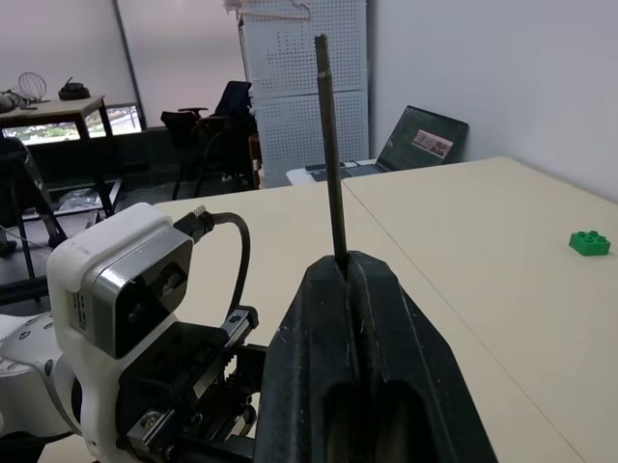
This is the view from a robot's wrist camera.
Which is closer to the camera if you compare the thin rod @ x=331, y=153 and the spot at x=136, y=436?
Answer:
The thin rod @ x=331, y=153
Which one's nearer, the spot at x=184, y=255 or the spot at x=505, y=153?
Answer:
The spot at x=184, y=255
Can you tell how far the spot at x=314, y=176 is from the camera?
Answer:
About 109 cm
